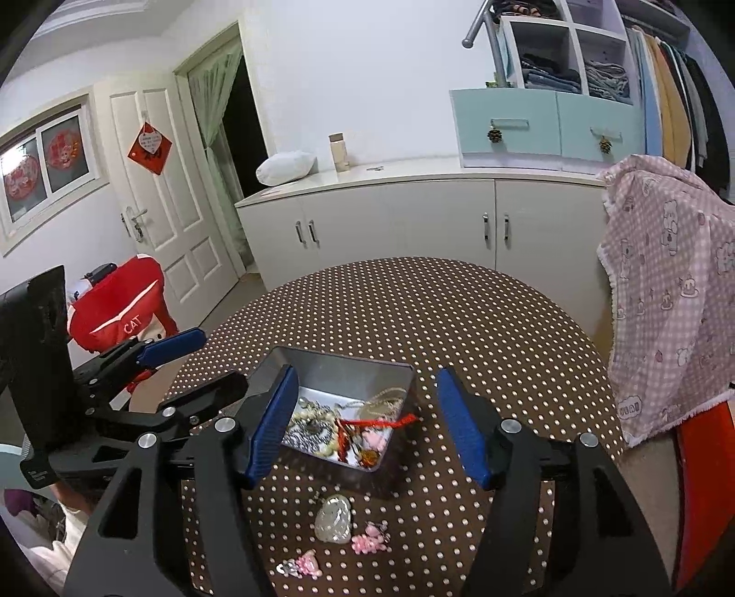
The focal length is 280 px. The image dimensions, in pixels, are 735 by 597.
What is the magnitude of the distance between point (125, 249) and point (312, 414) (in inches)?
68.76

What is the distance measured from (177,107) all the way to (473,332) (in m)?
2.430

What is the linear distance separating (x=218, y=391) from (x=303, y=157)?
149.0 centimetres

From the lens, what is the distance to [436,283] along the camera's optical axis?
0.423 metres

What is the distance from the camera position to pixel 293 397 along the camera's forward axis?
108 mm

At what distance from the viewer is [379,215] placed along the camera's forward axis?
1003 mm

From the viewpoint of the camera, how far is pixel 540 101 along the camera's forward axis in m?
0.621

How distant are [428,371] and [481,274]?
0.673 feet

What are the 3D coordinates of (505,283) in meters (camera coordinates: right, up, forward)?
(0.204, 0.023, 0.385)

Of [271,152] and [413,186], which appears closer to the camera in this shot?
[413,186]

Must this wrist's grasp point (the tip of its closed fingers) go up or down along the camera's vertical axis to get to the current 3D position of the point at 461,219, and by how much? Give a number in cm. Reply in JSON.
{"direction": "up", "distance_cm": 30.6}

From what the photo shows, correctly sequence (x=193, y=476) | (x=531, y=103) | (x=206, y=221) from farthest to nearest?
1. (x=206, y=221)
2. (x=531, y=103)
3. (x=193, y=476)

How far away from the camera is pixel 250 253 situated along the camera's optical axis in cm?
245.5

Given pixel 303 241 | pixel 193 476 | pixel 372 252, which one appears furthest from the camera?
pixel 303 241

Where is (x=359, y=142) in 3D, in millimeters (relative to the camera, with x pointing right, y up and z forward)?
(-40, 802, 1298)

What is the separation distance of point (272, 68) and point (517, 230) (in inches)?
60.88

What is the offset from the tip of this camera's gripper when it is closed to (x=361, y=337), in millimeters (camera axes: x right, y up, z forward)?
(-8, -12, 228)

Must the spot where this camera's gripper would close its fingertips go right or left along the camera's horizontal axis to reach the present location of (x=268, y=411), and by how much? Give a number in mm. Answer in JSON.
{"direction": "left", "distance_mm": 34}

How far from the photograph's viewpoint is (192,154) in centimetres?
170.1

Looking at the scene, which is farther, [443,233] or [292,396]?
[443,233]

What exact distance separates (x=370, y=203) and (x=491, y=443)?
1.000 meters

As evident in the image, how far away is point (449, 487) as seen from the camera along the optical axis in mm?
181

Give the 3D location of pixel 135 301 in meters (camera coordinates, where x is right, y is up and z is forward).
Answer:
(-0.835, -0.008, 0.774)

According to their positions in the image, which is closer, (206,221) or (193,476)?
(193,476)

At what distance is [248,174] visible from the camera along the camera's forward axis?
212.9cm

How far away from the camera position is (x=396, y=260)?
0.509m

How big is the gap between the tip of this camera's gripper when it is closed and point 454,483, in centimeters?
14.1
